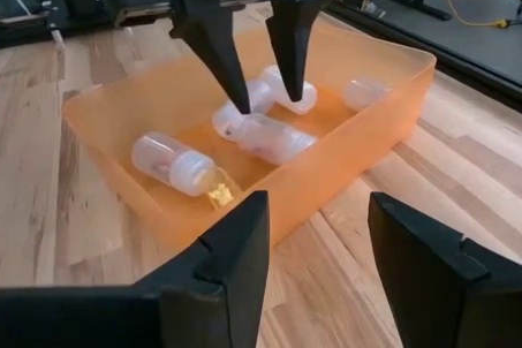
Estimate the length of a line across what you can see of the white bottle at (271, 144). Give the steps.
Actual size: about 3.2 cm
Edge pixels: (265, 159), (282, 122)
Size in the image = sqrt((282 - 265)^2 + (159 - 122)^2) = 41 px
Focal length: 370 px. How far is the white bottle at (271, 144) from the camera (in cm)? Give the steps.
Distance = focal length * actual size / size in the image = 370 * 3.2 / 41 = 28.9 cm
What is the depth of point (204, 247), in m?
0.072
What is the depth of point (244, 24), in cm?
61.0
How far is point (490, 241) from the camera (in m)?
0.237
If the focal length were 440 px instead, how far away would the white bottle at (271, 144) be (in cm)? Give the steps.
Distance = focal length * actual size / size in the image = 440 * 3.2 / 41 = 34.3 cm
